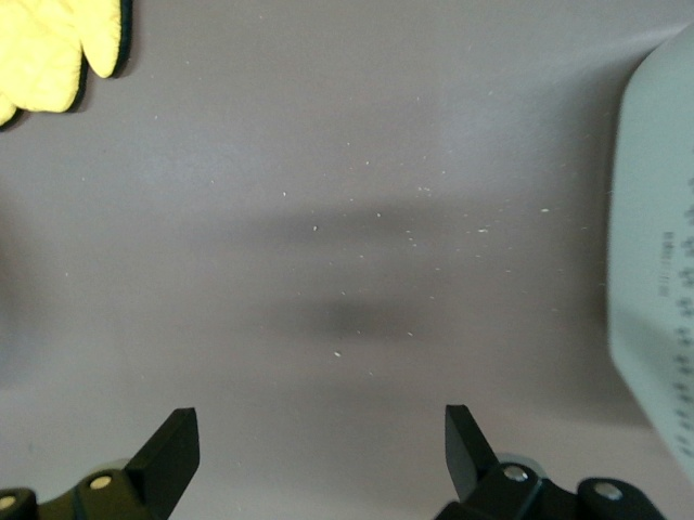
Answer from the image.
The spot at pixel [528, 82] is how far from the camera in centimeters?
30.0 cm
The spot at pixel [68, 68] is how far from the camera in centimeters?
40.2 cm
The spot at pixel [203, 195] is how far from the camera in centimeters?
40.1 cm
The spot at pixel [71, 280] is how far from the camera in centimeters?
47.7 cm
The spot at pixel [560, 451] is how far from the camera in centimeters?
34.8 cm
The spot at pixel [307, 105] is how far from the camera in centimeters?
35.3 cm
